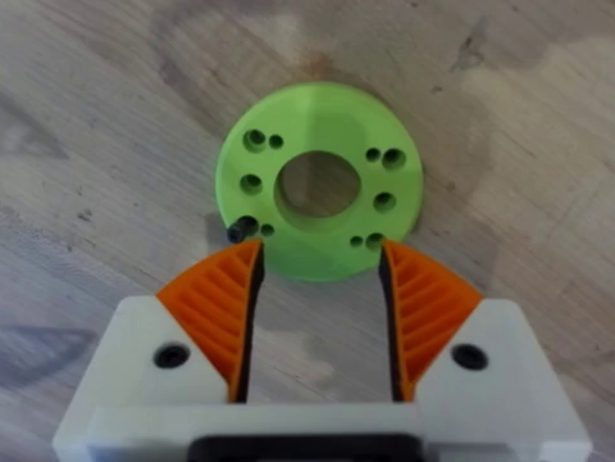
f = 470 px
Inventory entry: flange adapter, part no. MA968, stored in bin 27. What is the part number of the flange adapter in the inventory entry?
The flange adapter's part number is MA968.
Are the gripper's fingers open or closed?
Open
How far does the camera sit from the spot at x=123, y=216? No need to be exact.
About 9 inches.
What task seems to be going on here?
The gripper seems to be working on putting screws into the holes of a green ring, or taking them out.
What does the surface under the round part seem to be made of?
Wood
